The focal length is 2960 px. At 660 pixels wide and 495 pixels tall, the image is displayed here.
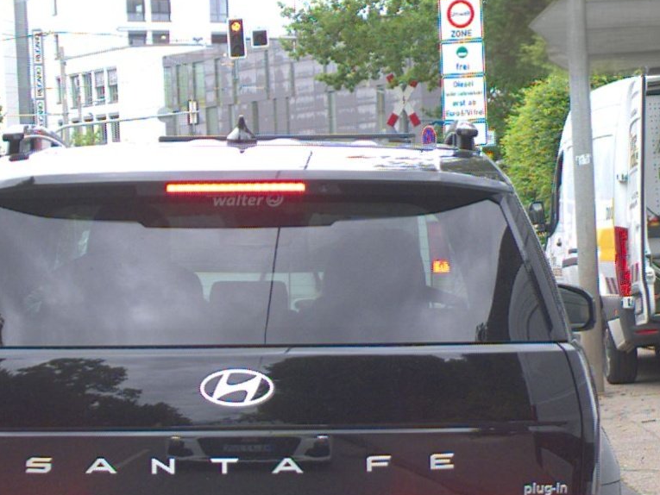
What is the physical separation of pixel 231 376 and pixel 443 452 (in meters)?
0.52

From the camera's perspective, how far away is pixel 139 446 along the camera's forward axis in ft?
21.8

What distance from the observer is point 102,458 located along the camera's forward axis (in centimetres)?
667

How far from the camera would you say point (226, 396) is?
21.4ft

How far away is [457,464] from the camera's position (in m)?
6.67

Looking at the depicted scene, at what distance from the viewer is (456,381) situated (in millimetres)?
6671

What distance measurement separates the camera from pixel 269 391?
21.7 ft

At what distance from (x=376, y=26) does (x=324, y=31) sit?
45.2 inches

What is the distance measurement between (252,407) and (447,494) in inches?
20.1

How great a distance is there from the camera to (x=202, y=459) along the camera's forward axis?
6.53 metres

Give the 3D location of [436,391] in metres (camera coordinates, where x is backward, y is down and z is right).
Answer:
(-6.65, 0.32, 0.24)

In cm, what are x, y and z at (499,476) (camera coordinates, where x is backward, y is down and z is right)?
(-666, 51, 38)

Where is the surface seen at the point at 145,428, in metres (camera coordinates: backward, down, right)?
(-6.67, 0.41, -0.42)

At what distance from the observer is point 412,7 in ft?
206

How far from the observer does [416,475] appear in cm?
665
